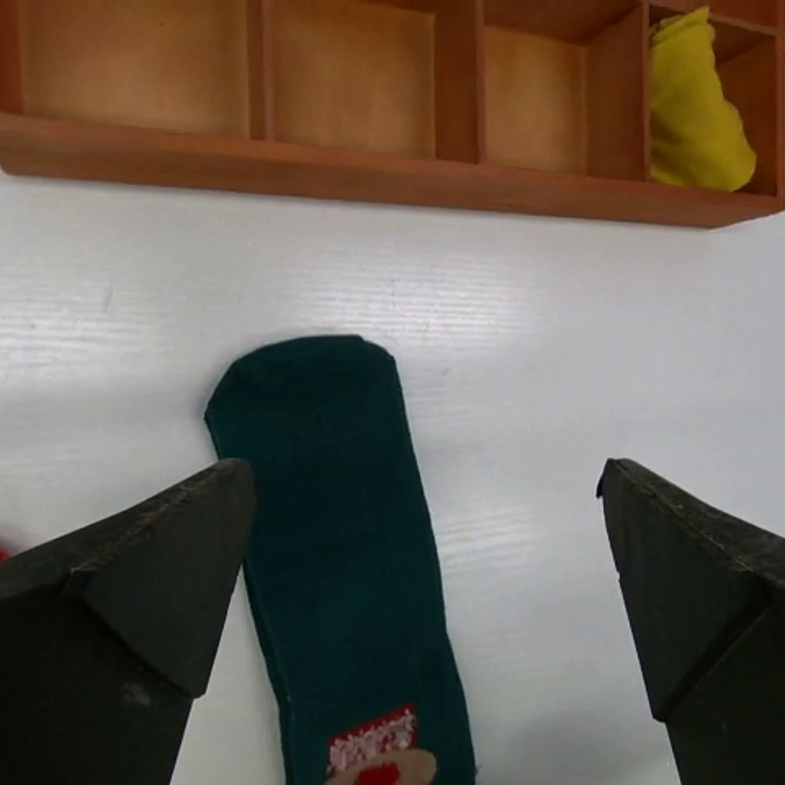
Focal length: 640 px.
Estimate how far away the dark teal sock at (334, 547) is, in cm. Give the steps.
Actual span: about 18.5 cm
Endpoints: (289, 341), (379, 747)
Span in the image = sqrt((379 - 289)^2 + (747 - 341)^2) = 416 px
Depth = focal length * actual span / span in the image = 640 * 18.5 / 416 = 28.5 cm
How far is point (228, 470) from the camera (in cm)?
13.7
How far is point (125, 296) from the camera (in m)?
0.247
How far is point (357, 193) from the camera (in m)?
0.269
